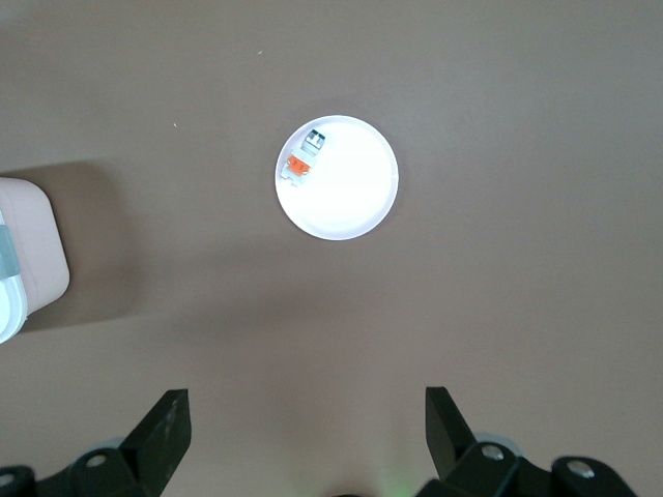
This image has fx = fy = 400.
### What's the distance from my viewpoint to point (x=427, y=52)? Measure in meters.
0.582 meters.

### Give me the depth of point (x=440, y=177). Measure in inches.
24.1 inches.

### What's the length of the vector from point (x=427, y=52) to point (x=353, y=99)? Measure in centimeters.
12.6 centimeters.

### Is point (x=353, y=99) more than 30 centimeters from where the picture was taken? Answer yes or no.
Yes.

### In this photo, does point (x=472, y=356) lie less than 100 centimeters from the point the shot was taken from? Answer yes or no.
Yes.

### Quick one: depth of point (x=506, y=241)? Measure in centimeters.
62.8 centimeters.

